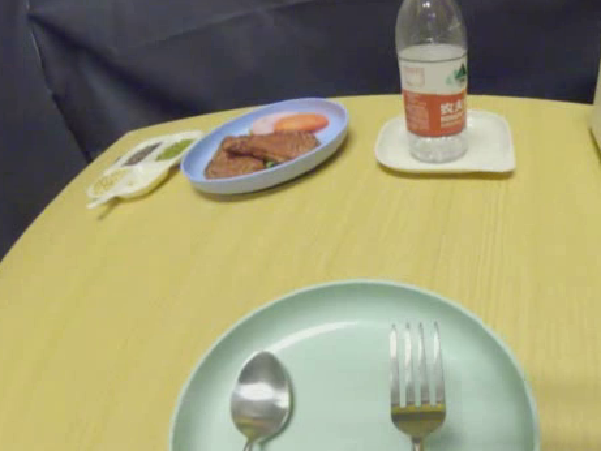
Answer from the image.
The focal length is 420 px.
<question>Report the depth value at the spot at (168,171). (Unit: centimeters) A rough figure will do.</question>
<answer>55</answer>
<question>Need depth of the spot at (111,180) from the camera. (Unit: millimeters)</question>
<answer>570</answer>
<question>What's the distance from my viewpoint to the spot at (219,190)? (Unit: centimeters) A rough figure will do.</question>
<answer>44</answer>
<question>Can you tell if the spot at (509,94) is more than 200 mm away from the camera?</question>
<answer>yes</answer>
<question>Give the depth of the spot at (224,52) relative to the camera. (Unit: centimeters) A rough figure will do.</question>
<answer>74</answer>
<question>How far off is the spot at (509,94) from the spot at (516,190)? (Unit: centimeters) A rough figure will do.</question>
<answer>36</answer>
